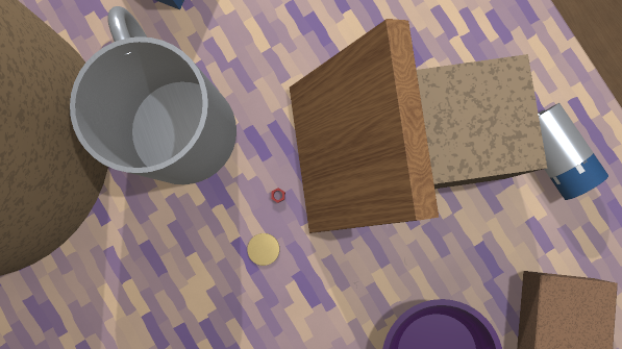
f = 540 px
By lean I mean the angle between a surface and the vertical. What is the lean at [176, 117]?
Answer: Around 90°
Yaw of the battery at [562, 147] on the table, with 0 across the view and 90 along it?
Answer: Around 58°
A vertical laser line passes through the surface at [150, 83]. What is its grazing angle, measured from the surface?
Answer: Around 0°
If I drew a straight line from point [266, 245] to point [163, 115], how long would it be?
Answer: Around 4.8 inches
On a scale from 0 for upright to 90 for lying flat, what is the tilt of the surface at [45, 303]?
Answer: Around 90°
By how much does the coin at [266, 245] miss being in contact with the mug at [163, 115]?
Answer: Around 2.1 inches
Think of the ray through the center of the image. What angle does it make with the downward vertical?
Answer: Around 6°
